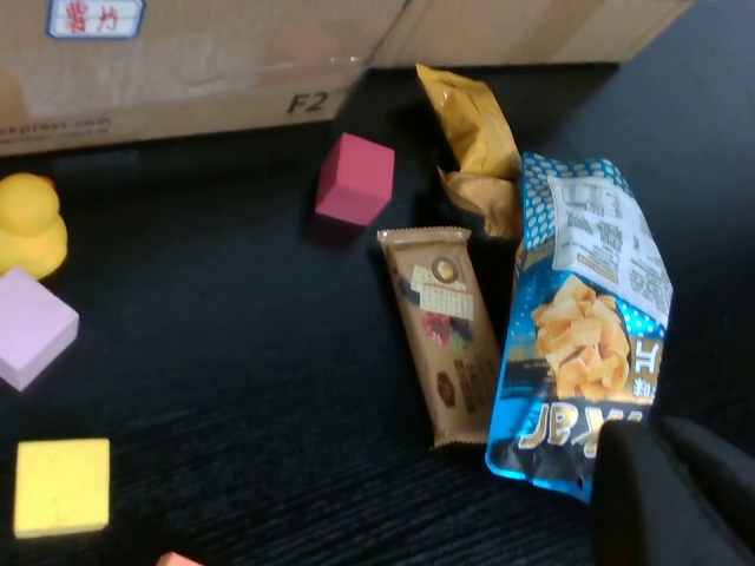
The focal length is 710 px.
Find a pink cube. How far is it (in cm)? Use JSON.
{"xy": [355, 189], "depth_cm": 42.5}
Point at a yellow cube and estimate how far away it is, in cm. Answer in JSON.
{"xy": [61, 474], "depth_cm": 30.4}
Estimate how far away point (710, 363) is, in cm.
51.9
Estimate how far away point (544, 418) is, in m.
0.382
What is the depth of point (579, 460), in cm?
38.5
